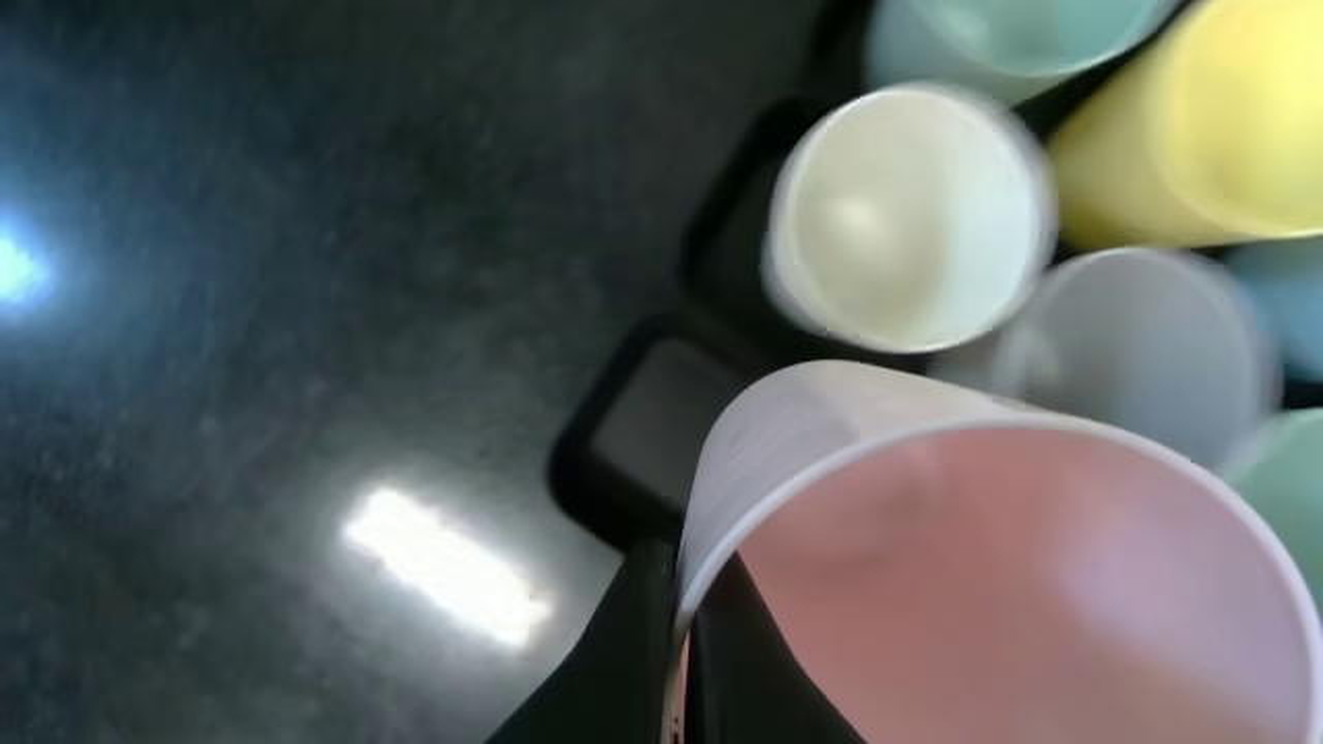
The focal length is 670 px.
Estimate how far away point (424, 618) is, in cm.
26.9
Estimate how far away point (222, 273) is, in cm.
26.9
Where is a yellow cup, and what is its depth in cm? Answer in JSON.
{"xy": [1187, 151], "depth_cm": 19.2}
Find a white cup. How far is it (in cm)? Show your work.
Pixel: (912, 230)
Edges: (881, 350), (946, 89)
Apparent size = √((946 − 881)² + (350 − 89)²) = 269 px
Real size ≈ 7.5 cm
Distance = focal length × real size ÷ apparent size = 670 × 7.5 ÷ 269 = 18.7 cm
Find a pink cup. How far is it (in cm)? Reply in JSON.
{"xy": [1030, 590], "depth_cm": 12.3}
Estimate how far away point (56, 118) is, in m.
0.268
